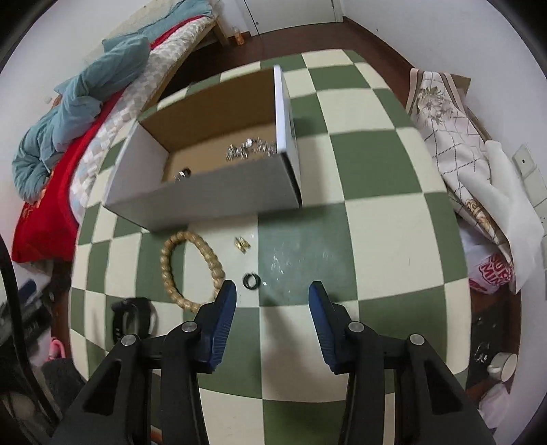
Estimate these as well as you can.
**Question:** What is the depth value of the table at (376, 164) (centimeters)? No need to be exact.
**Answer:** 17

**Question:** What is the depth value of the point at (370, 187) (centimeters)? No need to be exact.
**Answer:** 17

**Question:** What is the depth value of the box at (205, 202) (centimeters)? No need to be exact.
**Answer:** 16

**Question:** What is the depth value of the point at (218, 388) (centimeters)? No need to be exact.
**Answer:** 14

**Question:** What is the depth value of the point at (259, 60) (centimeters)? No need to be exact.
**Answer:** 113

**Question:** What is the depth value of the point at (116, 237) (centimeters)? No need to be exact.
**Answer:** 24

